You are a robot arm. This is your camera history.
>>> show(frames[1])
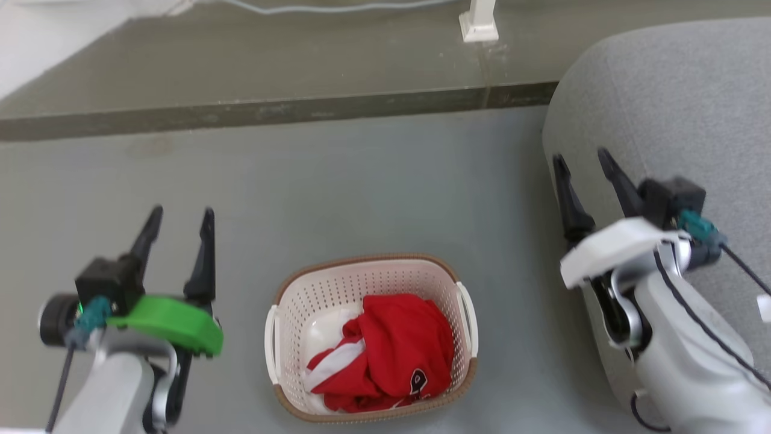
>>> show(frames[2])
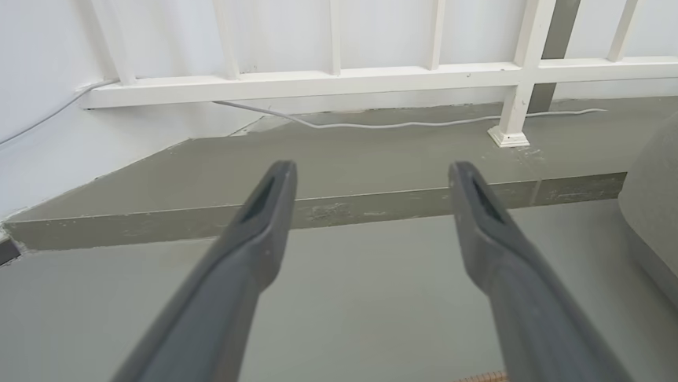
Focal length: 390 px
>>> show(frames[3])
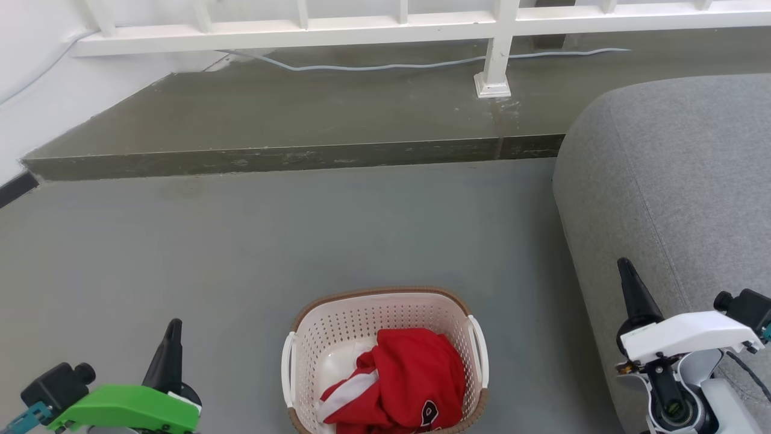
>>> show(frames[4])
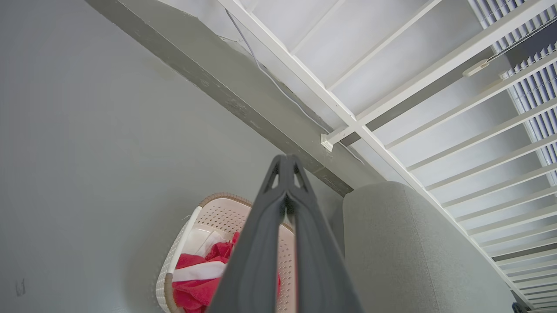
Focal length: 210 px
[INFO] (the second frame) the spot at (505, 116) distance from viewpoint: 828 mm
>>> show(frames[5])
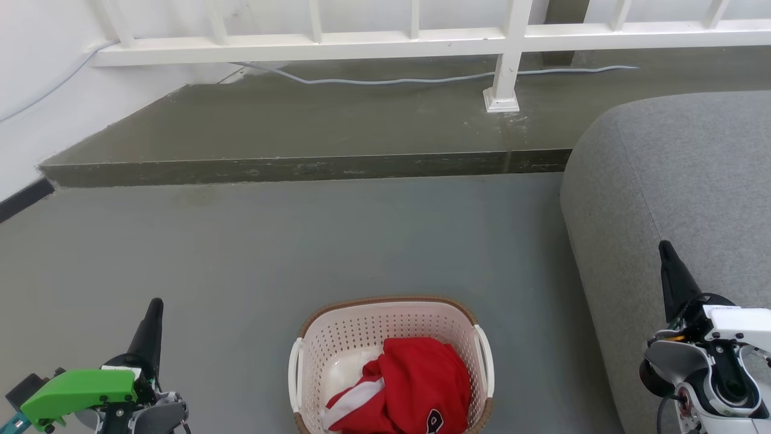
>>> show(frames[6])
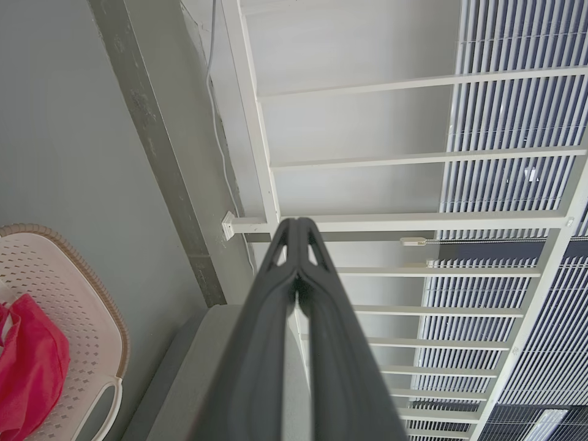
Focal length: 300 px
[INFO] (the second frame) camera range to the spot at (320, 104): 991 mm
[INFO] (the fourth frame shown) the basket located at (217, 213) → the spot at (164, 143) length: 242 mm
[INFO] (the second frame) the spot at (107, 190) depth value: 774 mm
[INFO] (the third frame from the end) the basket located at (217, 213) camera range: 473 mm
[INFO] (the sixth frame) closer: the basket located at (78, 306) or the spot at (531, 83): the basket located at (78, 306)
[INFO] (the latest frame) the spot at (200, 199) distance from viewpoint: 819 mm
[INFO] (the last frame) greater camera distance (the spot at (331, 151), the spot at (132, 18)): the spot at (331, 151)
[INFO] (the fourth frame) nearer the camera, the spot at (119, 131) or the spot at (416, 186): the spot at (119, 131)
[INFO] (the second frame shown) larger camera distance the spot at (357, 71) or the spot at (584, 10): the spot at (584, 10)
